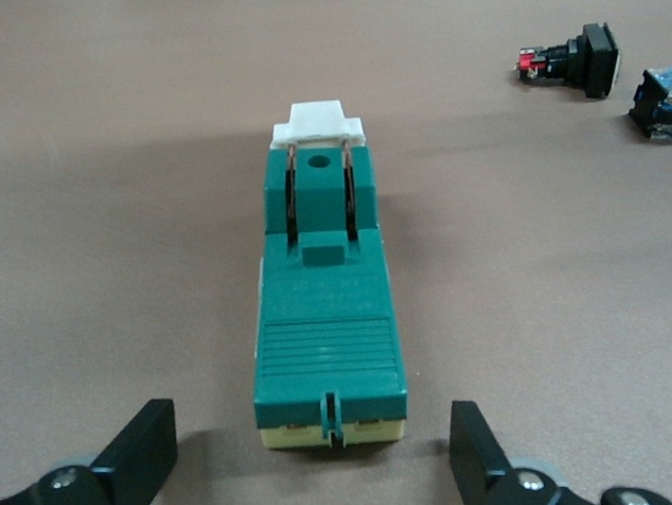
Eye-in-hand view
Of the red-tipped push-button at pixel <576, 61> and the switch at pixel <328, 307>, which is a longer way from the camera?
red-tipped push-button
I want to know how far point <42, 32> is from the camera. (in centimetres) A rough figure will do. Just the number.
43
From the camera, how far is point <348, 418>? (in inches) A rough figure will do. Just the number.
5
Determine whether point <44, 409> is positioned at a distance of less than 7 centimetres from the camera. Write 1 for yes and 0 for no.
0
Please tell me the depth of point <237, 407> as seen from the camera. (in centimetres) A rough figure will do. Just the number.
16
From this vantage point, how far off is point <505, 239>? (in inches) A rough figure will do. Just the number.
9
